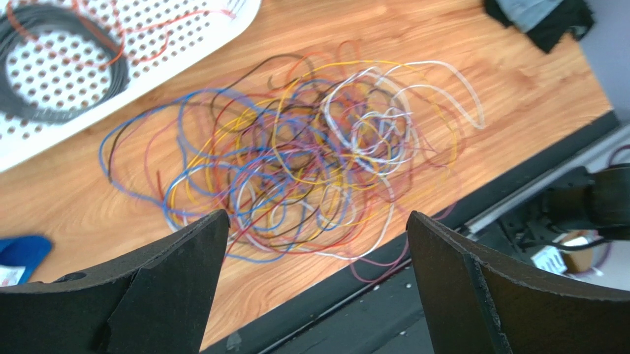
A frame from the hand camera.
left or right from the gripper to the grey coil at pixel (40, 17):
Left
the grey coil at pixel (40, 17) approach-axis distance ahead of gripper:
239 mm
